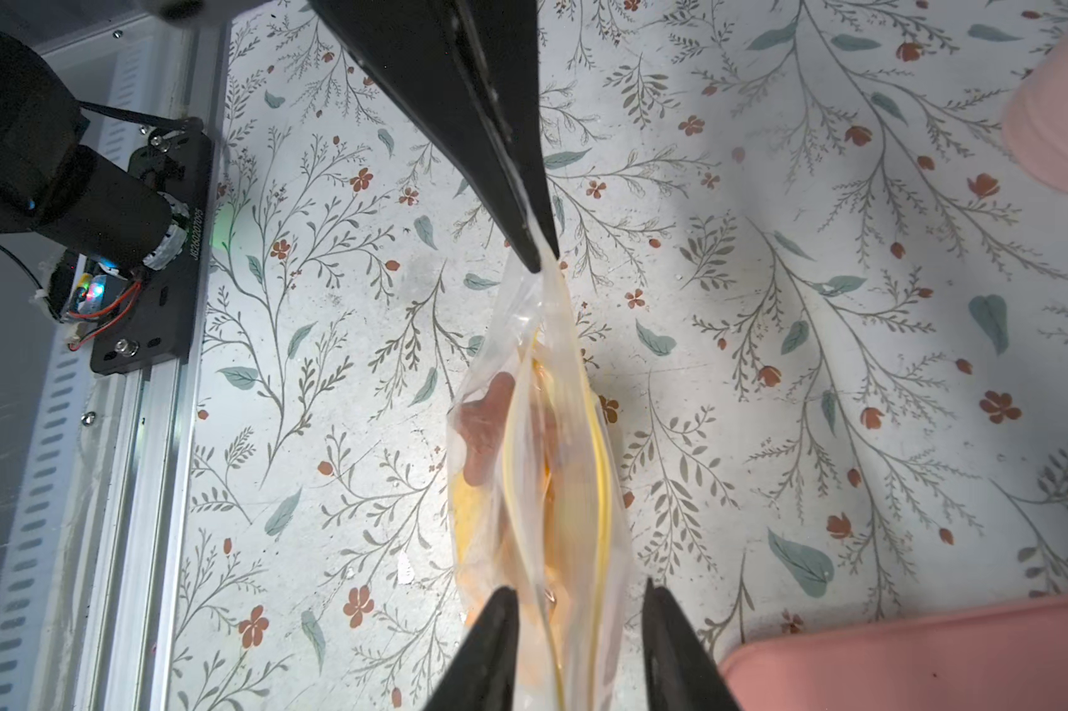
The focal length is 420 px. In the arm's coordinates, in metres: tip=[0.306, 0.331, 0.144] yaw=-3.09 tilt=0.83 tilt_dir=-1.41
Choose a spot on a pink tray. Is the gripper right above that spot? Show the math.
Pink tray: pixel (982, 674)
Where the gripper would land: (619, 573)
Offset right in the image ≈ 0.155 m
Offset up in the image ≈ -0.035 m
Image right, in the arm's axes = (cos(yaw), sin(yaw)) = (cos(-3.09), sin(-3.09)) = (-0.999, -0.052)
Image up, in the arm's axes = (-sin(yaw), cos(yaw)) = (0.052, -0.999)
Move = offset right × image right + offset up × image up = 0.155 × (-0.999, -0.052) + (-0.035) × (0.052, -0.999) = (-0.157, 0.027) m
New position = tip + move = (0.306, 0.331) + (-0.157, 0.027) = (0.149, 0.358) m
Length of the move = √((-0.157)² + 0.027²) = 0.159 m
Lined up (within 0.02 m)? 0.159 ≥ 0.02, so no
